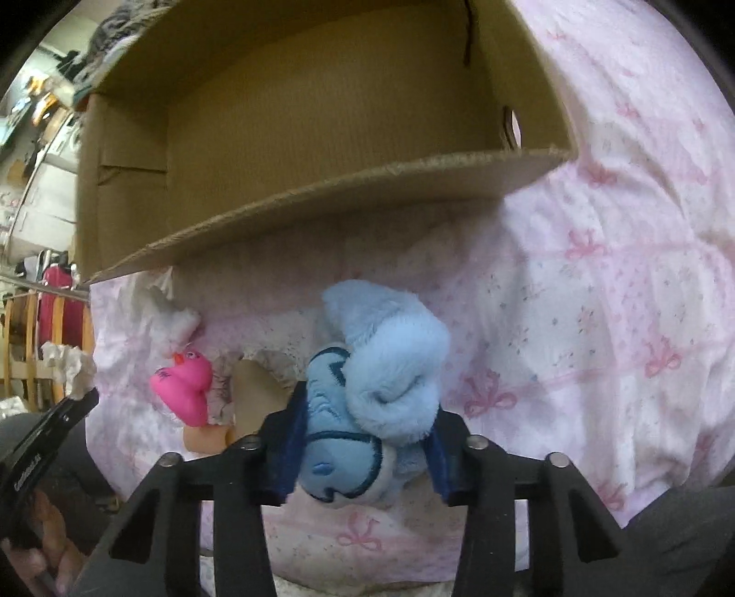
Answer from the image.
The image puts the squashy blue plush near [381, 367] at a depth of 9 cm.
The z-distance from the camera to pixel [590, 434] is 9 cm.
Straight-line distance, the squashy blue plush near [381, 367] to pixel [246, 460]: 5 cm.
The camera depth at pixel [473, 460] is 7 cm.
Measured from the camera, pixel [379, 424] is 9 cm away.
